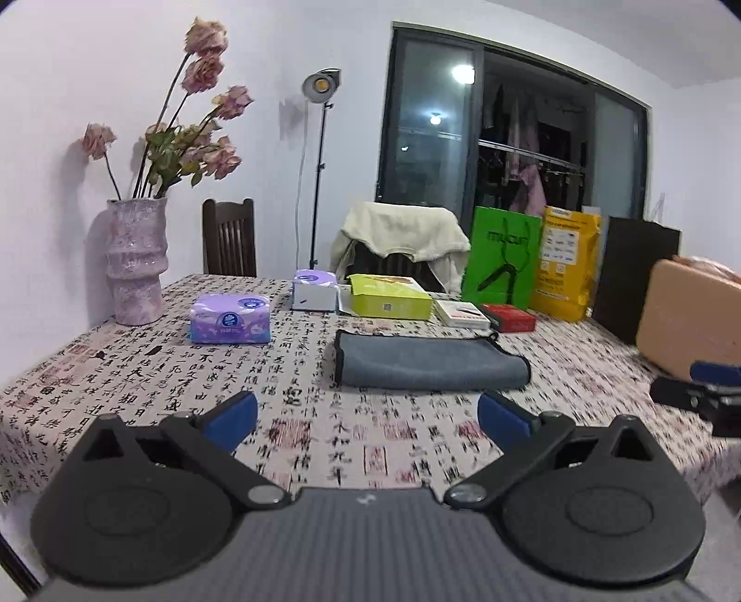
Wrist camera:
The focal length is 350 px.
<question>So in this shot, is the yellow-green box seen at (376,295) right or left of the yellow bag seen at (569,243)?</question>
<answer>left</answer>
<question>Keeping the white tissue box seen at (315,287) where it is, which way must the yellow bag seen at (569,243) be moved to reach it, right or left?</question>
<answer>left</answer>
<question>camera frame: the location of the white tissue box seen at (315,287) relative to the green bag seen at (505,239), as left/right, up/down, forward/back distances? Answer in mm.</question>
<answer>476 left; 137 down; 106 back</answer>
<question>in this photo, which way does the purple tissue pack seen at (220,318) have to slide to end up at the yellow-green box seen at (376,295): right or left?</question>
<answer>right</answer>
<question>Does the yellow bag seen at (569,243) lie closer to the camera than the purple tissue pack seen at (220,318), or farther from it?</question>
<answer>farther</answer>
